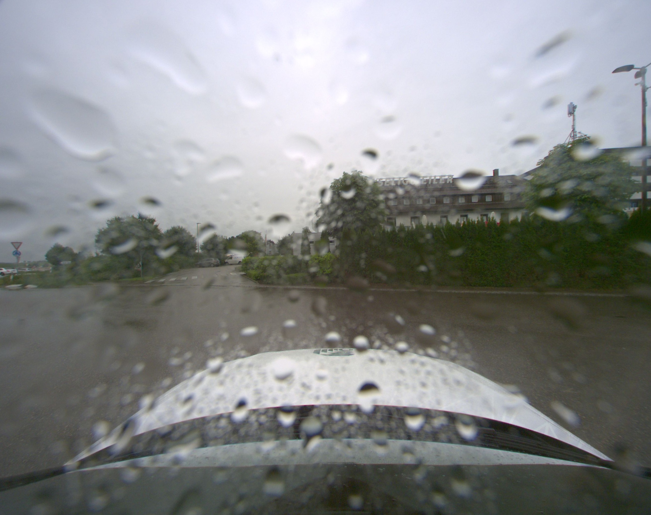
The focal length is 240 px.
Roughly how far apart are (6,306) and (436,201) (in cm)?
3727

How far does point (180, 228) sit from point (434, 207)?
141ft

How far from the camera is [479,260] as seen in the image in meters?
10.6

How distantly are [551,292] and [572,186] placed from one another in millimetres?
5361

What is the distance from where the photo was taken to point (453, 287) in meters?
10.9

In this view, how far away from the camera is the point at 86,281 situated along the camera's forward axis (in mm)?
19701

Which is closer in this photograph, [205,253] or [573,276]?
[573,276]

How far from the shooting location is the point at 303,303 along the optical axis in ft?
27.0

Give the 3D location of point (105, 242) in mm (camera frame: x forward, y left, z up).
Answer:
(22266, 20522, 1260)

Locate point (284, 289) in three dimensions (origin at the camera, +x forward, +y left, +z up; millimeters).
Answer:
(14332, 2666, -1931)

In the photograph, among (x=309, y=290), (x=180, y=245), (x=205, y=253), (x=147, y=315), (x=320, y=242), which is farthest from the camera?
(x=205, y=253)

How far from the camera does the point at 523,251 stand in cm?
995

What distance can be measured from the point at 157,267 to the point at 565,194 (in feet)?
112

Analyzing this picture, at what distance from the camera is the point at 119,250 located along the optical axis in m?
22.8

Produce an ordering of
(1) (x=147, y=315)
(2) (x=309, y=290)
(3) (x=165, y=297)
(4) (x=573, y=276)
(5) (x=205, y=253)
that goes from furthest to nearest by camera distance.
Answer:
(5) (x=205, y=253)
(2) (x=309, y=290)
(3) (x=165, y=297)
(4) (x=573, y=276)
(1) (x=147, y=315)

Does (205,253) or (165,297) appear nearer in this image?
(165,297)

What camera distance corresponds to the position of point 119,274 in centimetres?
2348

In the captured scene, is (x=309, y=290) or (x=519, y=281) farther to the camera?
(x=309, y=290)

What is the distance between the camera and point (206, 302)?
9.13 metres

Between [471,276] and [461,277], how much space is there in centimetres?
41

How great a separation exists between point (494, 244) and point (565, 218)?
2581 mm

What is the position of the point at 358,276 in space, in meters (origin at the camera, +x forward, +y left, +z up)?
(12.84, -1.48, -1.08)

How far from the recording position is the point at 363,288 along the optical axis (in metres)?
12.1
